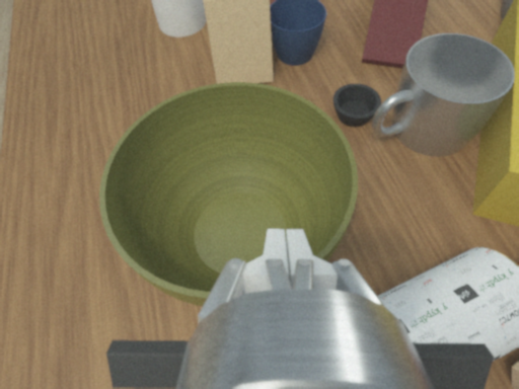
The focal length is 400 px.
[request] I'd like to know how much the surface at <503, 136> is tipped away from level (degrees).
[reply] 90
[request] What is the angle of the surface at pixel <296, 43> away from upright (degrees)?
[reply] 9
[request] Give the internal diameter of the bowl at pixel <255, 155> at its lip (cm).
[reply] 18.4
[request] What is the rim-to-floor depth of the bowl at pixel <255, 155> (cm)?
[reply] 10.2
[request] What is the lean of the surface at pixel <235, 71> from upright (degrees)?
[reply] 13
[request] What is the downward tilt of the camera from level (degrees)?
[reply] 58
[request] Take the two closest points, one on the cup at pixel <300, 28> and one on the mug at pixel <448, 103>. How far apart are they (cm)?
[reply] 11.3
